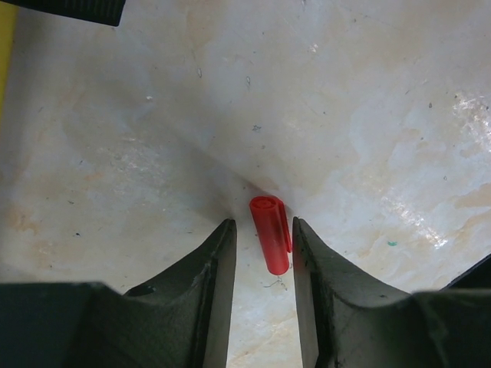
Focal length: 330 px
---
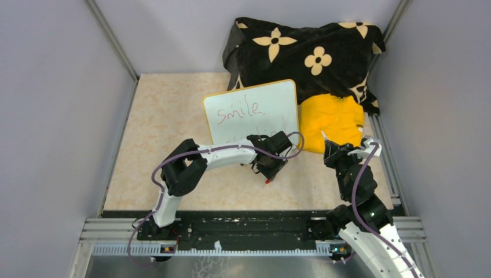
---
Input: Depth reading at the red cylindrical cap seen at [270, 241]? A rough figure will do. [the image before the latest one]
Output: Approximately 0.15 m.
